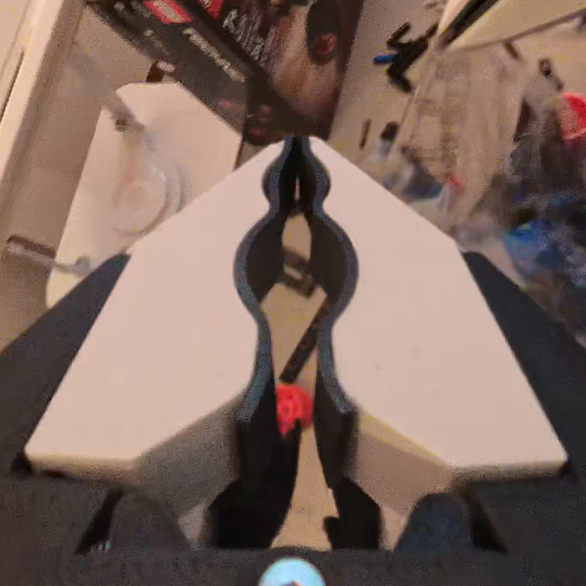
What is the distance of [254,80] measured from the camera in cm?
33.1

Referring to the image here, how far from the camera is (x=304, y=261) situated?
40.6 cm

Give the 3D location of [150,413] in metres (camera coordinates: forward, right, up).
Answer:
(0.073, -0.017, -0.014)

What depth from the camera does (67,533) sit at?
0.062 meters

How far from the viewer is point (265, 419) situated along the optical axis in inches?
3.31

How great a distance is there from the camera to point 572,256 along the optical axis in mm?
234

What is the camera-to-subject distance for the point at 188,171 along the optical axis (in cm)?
46.7

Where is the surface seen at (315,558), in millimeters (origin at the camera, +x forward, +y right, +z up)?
(56, 2, -23)

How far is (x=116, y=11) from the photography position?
0.275 meters

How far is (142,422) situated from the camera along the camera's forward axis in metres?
0.072

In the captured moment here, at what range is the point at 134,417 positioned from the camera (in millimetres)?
72
